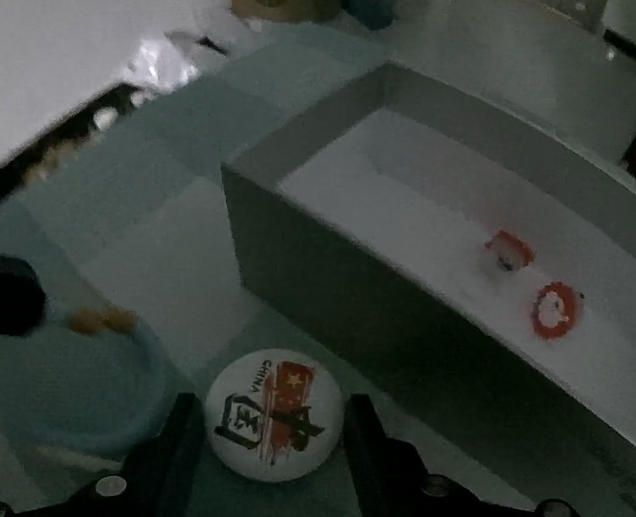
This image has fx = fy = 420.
Is the round badge at (x=272, y=414) nearer than 30 centimeters to the camera or not? Answer in JSON.
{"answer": true}
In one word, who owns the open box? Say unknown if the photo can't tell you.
Unknown
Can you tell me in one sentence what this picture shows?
In dim light, a gripper's dark jaws are on either side of a round white badge on a checked surface, beside an open box holding two small red and white items.
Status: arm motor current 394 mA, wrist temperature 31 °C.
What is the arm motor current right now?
394 mA
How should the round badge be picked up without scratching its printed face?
Grip it gently by the rim.
